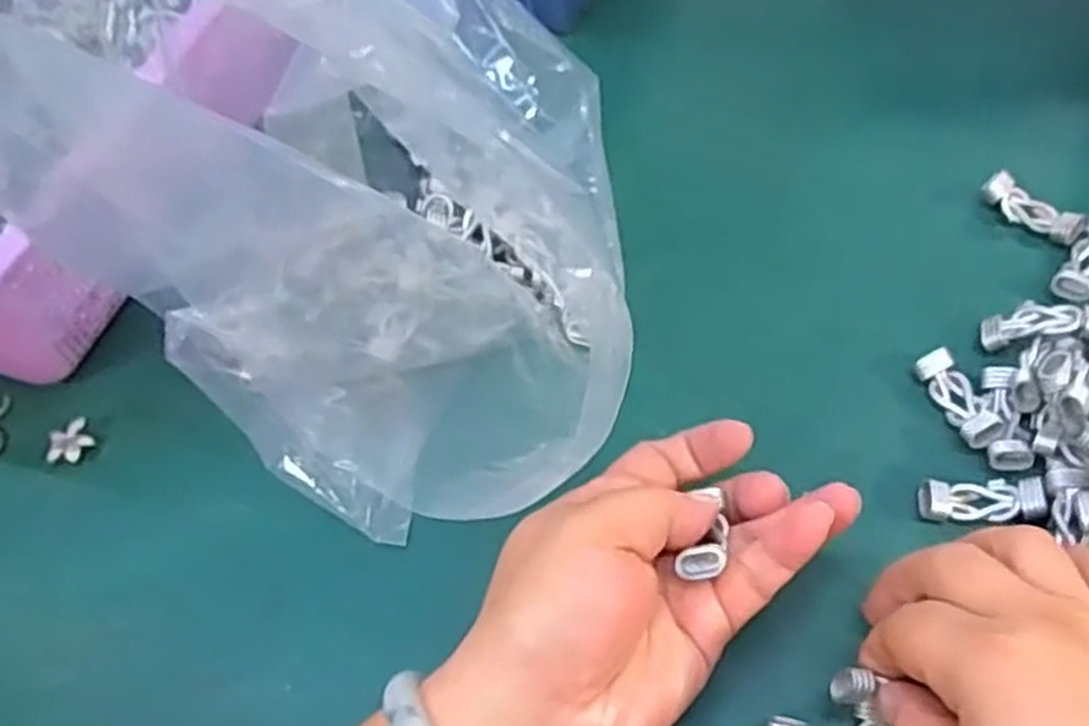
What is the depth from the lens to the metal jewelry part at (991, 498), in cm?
32.9
